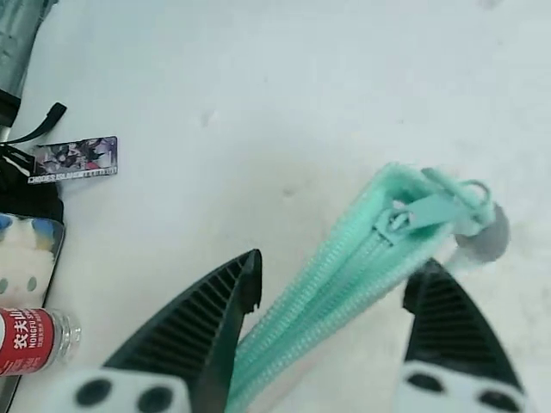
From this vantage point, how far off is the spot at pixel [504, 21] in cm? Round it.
Approximately 32 centimeters
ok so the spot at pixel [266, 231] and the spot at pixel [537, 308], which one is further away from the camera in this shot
The spot at pixel [266, 231]
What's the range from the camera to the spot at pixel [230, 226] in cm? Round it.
Approximately 37 centimeters
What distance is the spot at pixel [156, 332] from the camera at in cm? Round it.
Approximately 9 centimeters
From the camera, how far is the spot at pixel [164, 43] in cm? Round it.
Approximately 47 centimeters
